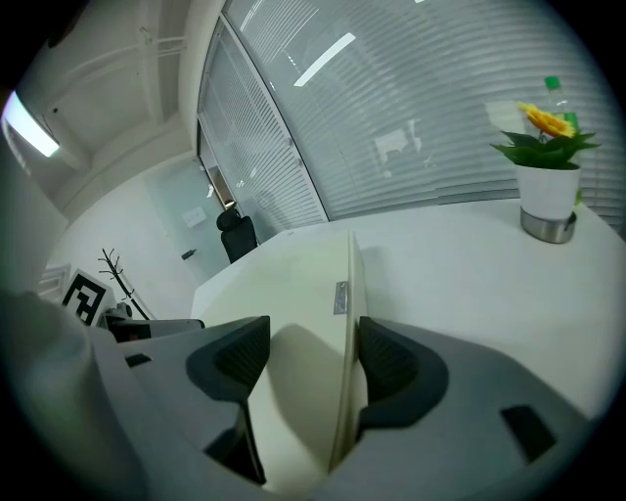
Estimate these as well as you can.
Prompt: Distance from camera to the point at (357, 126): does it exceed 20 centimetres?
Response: Yes.

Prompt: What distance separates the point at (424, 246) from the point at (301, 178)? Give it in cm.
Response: ~55.3 centimetres.

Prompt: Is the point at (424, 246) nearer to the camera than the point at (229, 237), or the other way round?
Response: The point at (424, 246).

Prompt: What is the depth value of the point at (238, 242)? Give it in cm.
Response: ~108.0 centimetres.

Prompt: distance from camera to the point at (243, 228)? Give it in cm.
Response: ~101.9 centimetres.

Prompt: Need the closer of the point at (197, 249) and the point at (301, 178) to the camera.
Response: The point at (301, 178).

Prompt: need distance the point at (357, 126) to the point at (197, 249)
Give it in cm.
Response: ~216.1 centimetres.

